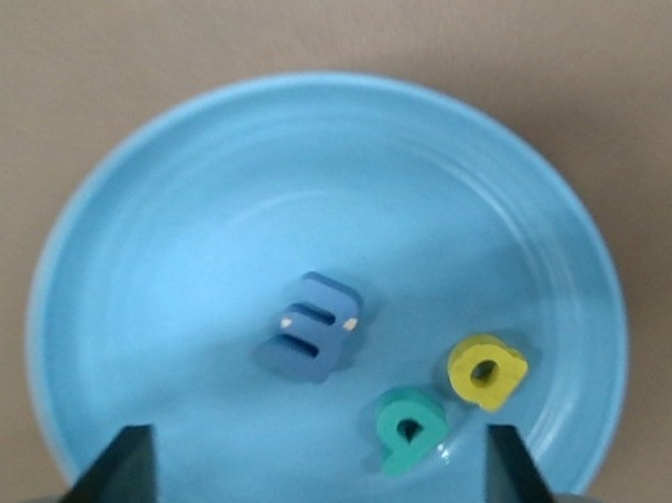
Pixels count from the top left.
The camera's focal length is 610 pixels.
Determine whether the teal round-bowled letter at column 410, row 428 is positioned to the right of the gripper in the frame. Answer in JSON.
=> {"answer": true}
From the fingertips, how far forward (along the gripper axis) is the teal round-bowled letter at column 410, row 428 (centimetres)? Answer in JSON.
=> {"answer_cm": 6.1}
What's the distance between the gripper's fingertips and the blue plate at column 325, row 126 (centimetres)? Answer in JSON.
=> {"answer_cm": 9.5}
